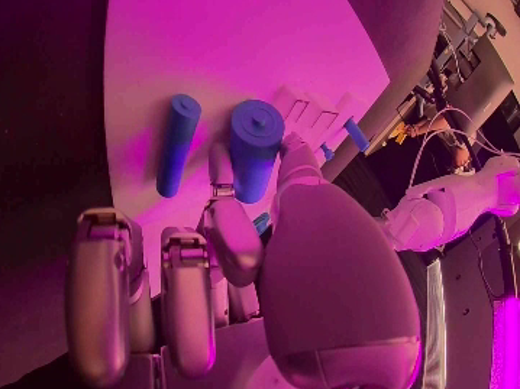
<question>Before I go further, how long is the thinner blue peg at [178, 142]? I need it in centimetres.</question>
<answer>5.0 centimetres or so.</answer>
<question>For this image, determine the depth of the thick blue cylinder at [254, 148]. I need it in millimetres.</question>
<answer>108 millimetres.</answer>
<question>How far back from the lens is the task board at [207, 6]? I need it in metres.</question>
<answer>The camera is 0.059 metres from the task board at [207, 6].</answer>
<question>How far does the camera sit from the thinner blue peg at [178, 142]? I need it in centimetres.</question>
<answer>It's roughly 8.4 centimetres from the lens.</answer>
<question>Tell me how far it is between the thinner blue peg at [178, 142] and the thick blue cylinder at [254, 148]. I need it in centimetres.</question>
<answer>4.2 centimetres</answer>
